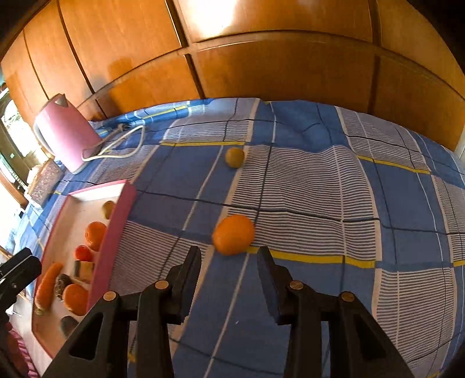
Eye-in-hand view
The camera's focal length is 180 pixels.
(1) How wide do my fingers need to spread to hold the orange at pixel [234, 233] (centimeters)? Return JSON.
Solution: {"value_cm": 4.0}
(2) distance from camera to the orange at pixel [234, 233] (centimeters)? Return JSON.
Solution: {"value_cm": 15.4}
